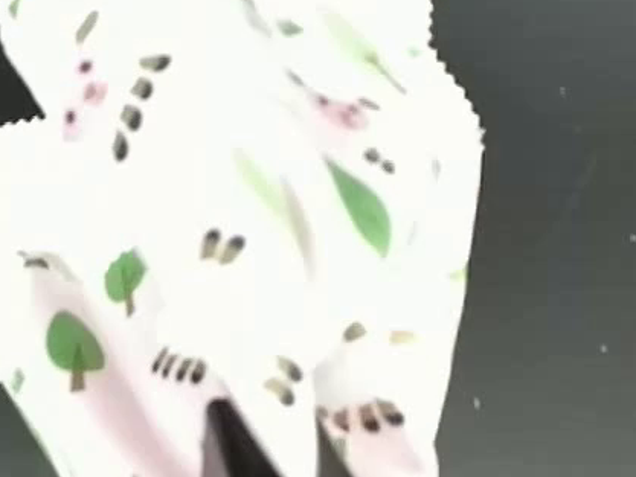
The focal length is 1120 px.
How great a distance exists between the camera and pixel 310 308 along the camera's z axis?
15.7cm

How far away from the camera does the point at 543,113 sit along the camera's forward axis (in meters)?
0.283

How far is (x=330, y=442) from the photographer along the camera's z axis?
0.155 metres

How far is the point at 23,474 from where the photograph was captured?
0.302m

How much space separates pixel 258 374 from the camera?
0.508ft

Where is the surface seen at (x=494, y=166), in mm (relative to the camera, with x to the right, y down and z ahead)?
(40, -16, 287)

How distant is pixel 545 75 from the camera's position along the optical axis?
27.9 centimetres

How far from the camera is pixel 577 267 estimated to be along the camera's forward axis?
30.4cm

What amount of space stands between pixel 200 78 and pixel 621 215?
6.34 inches

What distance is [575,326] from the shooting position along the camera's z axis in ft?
1.026

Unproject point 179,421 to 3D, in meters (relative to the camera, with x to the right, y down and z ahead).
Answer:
(-0.020, 0.027, 0.164)

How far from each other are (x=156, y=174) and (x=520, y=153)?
0.144 meters

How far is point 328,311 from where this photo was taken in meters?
0.158

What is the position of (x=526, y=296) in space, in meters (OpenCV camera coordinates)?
(0.052, 0.016, 0.306)

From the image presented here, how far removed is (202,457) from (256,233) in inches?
1.35
